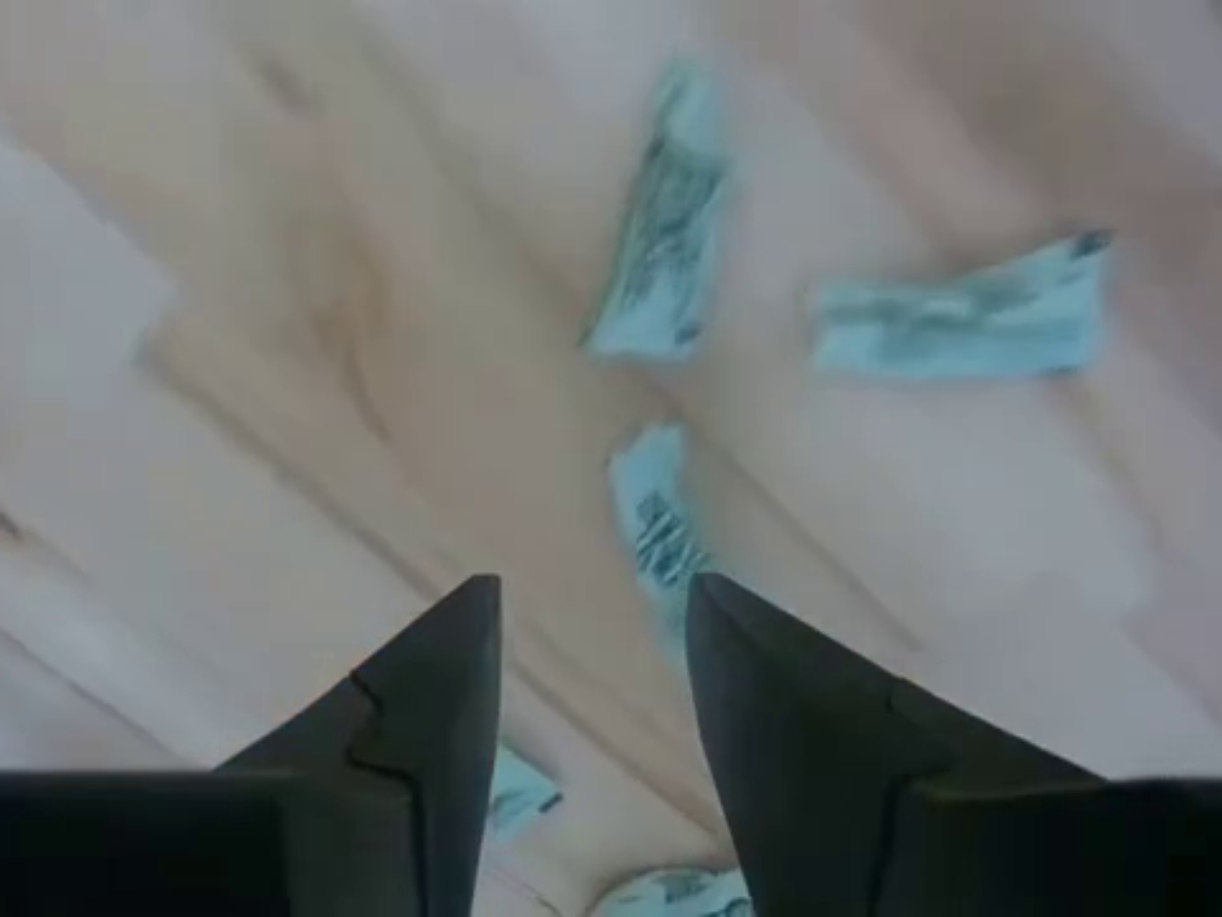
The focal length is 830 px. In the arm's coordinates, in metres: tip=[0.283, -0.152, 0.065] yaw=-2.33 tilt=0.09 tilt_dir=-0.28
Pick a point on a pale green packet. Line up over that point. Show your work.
Pale green packet: at (653, 314)
Going straight down, the gripper lands at: (578, 451)
Offset right in the picture ≈ 0.014 m
Offset up in the picture ≈ 0.031 m
Picture right, in the arm's axes = (cos(yaw), sin(yaw)) = (cos(-2.33), sin(-2.33)) = (-0.688, -0.725)
Picture up, in the arm's axes = (-sin(yaw), cos(yaw)) = (0.725, -0.688)
Move = offset right × picture right + offset up × picture up = 0.014 × (-0.688, -0.725) + 0.031 × (0.725, -0.688) = (0.013, -0.031) m
Target = tip + move = (0.283, -0.152) + (0.013, -0.031) = (0.296, -0.183) m
Distance to move = √(0.013² + (-0.031)²) = 0.034 m
Lined up to begin with (within 0.02 m)? 0.034 ≥ 0.02, so no
